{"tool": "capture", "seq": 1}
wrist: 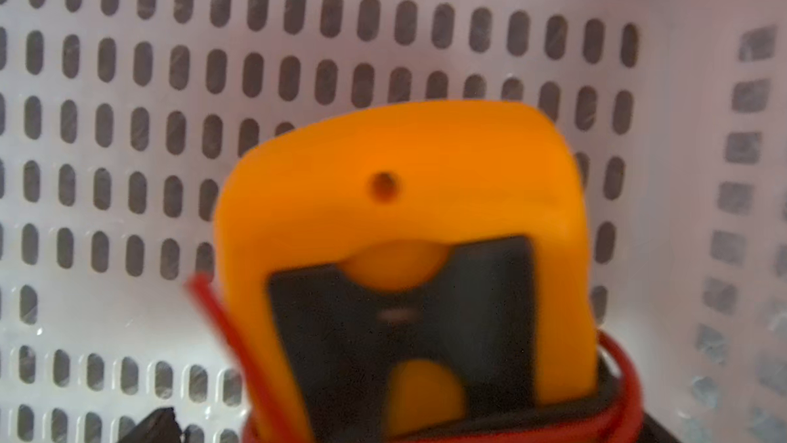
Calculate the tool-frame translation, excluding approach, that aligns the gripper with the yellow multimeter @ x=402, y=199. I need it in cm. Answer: 0.1 centimetres right, then 5.5 centimetres up
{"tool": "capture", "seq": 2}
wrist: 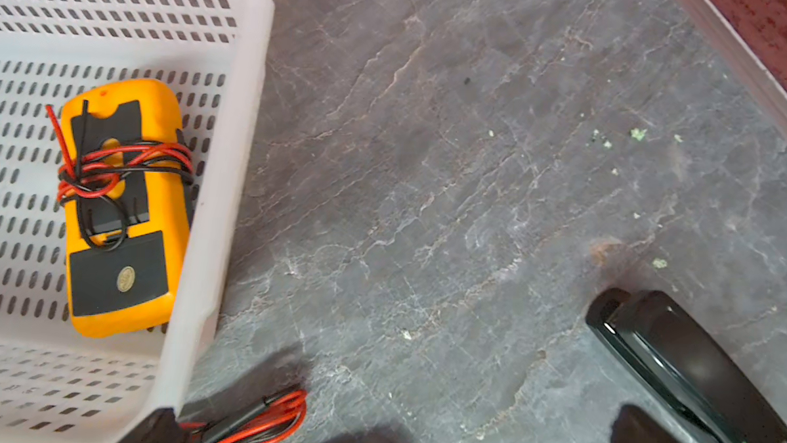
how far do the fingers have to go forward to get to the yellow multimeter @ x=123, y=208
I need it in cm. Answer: approx. 15.4 centimetres
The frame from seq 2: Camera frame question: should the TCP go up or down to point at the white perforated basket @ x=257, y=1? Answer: up
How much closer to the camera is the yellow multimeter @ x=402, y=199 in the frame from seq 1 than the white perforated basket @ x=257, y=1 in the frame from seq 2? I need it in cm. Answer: 14.4 centimetres
